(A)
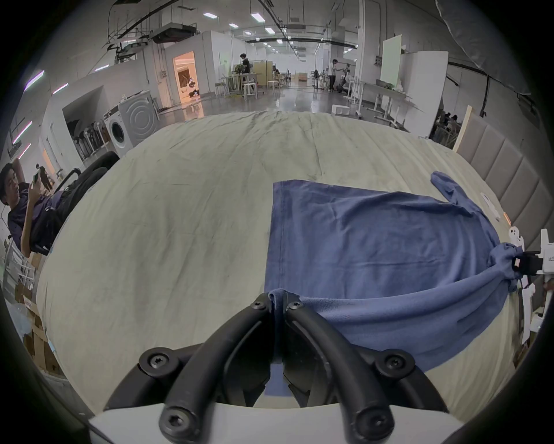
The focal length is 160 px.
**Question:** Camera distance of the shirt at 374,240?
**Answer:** Measured from the camera, the shirt at 374,240 is 210 millimetres away.

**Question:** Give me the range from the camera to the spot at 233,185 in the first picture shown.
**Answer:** The depth of the spot at 233,185 in the first picture shown is 296 millimetres.

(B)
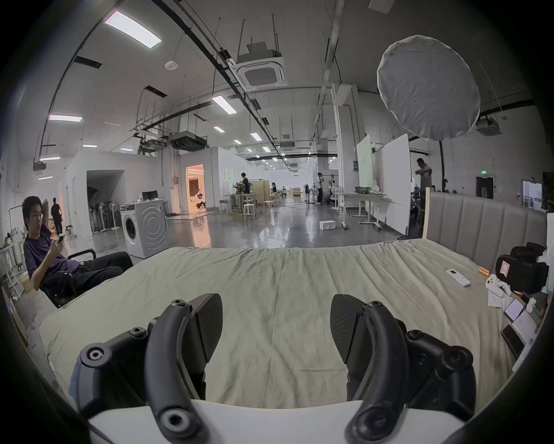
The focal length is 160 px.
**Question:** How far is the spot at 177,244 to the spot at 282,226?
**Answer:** The direct distance between the spot at 177,244 and the spot at 282,226 works out to 2351 millimetres.

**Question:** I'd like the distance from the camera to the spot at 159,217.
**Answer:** From the lens, the spot at 159,217 is about 2203 millimetres away.

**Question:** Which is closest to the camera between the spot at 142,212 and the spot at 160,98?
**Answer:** Between the spot at 142,212 and the spot at 160,98, the one more in the foreground is the spot at 142,212.

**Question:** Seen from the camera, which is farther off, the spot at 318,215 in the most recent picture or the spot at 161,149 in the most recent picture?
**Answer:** Looking at the spot at 318,215 in the most recent picture and the spot at 161,149 in the most recent picture, the one further back is the spot at 161,149 in the most recent picture.

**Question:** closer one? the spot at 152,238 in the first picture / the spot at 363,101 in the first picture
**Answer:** Comparing the spot at 152,238 in the first picture with the spot at 363,101 in the first picture, the nearer to the camera is the spot at 152,238 in the first picture.

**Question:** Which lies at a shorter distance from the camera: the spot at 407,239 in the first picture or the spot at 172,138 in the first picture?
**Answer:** Of the spot at 407,239 in the first picture and the spot at 172,138 in the first picture, the one in front from the camera's view is the spot at 407,239 in the first picture.

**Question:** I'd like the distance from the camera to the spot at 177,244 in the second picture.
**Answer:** The range from the camera to the spot at 177,244 in the second picture is 2827 millimetres.

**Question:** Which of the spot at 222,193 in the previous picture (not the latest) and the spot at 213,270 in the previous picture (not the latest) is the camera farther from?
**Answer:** Looking at the spot at 222,193 in the previous picture (not the latest) and the spot at 213,270 in the previous picture (not the latest), the one further back is the spot at 222,193 in the previous picture (not the latest).

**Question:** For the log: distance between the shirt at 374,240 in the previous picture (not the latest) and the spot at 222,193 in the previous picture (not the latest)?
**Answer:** A string stretched from the shirt at 374,240 in the previous picture (not the latest) to the spot at 222,193 in the previous picture (not the latest) would measure 262 millimetres.

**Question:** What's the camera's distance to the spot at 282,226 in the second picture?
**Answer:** Looking through the camera, the spot at 282,226 in the second picture is about 3858 millimetres away.

